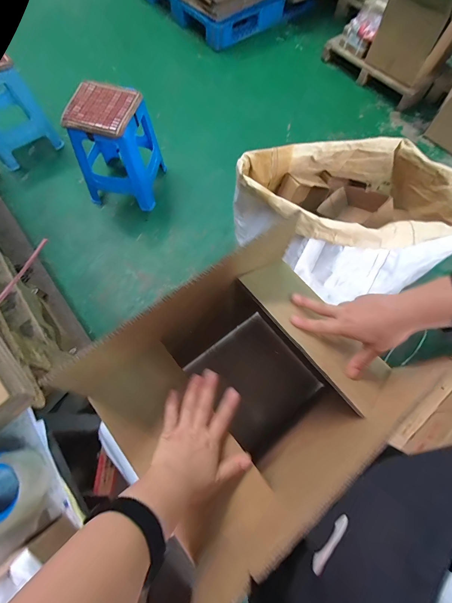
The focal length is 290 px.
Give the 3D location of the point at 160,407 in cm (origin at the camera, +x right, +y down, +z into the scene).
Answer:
(-9.5, 15.4, 41.9)

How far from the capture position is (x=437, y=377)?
0.348 meters

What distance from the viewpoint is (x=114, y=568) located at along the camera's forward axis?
0.215 meters

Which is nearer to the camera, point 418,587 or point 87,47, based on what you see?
point 418,587

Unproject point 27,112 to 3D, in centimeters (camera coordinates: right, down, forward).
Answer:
(-107.5, -102.0, 154.6)

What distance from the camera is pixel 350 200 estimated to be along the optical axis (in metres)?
1.043

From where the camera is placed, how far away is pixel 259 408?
72.0 cm

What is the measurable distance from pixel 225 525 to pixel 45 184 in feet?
6.426

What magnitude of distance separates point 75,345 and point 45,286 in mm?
278

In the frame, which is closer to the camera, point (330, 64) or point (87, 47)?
point (87, 47)

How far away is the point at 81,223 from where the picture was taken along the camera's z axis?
1584mm

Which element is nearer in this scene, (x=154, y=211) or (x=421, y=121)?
(x=154, y=211)

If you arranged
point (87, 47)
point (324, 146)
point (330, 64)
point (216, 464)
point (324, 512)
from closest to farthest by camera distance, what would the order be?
point (324, 512)
point (216, 464)
point (324, 146)
point (87, 47)
point (330, 64)

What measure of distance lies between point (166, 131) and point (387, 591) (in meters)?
1.887

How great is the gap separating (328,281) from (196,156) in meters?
1.205

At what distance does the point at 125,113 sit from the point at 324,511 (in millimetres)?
1454

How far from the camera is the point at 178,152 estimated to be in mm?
1654

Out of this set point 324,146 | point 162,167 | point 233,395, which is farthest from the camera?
point 162,167

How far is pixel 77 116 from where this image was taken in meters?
1.195

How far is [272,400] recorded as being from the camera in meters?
0.731

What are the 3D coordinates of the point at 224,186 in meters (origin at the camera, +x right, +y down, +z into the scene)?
(-0.008, -0.695, 1.726)

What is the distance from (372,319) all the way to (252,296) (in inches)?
6.68

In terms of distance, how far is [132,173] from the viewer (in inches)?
55.15
